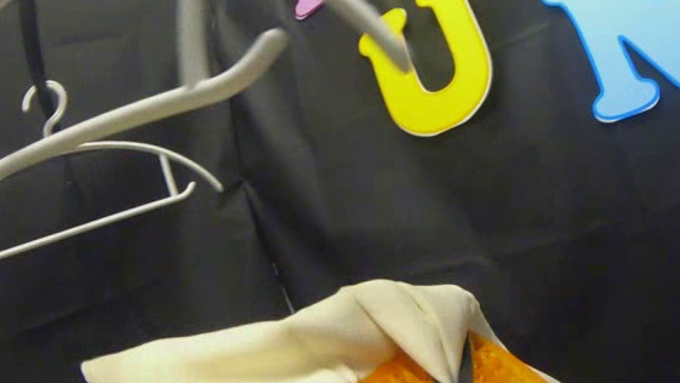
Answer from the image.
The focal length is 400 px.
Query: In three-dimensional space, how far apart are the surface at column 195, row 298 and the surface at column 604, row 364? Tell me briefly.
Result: Somewhere around 106.7 cm.
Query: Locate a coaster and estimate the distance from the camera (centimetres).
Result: I don't see the coaster anywhere in the frame.
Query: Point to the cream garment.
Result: column 283, row 359
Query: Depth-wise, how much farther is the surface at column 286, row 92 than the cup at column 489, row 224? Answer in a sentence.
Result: This photo doesn't show any cup.
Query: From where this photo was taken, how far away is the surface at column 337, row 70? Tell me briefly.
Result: Approximately 84.9 cm.
